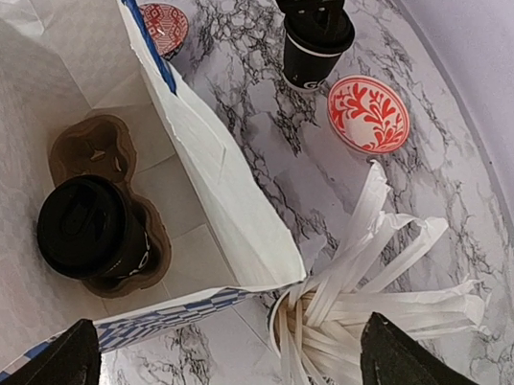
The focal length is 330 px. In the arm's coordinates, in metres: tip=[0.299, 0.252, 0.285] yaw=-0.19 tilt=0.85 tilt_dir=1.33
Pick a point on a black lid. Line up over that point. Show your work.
Black lid: pixel (83, 214)
Going straight down, the gripper lands at: (218, 314)
Error right in the picture ≈ -0.109 m
Error up in the picture ≈ 0.079 m
Picture right, in the arm's axes = (cos(yaw), sin(yaw)) = (cos(-0.19), sin(-0.19)) = (0.982, -0.189)
Picture up, in the arm's axes = (-sin(yaw), cos(yaw)) = (0.189, 0.982)
Move = error right · picture right + error up · picture up = -0.109 · (0.982, -0.189) + 0.079 · (0.189, 0.982) = (-0.092, 0.098) m
Goal = tip + move = (0.299, 0.252) + (-0.092, 0.098) = (0.207, 0.350) m
Distance to move = √((-0.092)² + 0.098²) = 0.134 m
Already lined up (within 0.02 m)? 0.134 ≥ 0.02, so no
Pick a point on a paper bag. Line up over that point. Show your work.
Paper bag: pixel (40, 49)
Going straight down, the gripper lands at: (218, 314)
Error right in the picture ≈ -0.160 m
Error up in the picture ≈ 0.211 m
Picture right, in the arm's axes = (cos(yaw), sin(yaw)) = (cos(-0.19), sin(-0.19)) = (0.982, -0.189)
Picture up, in the arm's axes = (-sin(yaw), cos(yaw)) = (0.189, 0.982)
Move = error right · picture right + error up · picture up = -0.160 · (0.982, -0.189) + 0.211 · (0.189, 0.982) = (-0.117, 0.237) m
Goal = tip + move = (0.299, 0.252) + (-0.117, 0.237) = (0.182, 0.489) m
Distance to move = √((-0.117)² + 0.237²) = 0.264 m
Already lined up (within 0.02 m)? 0.264 ≥ 0.02, so no
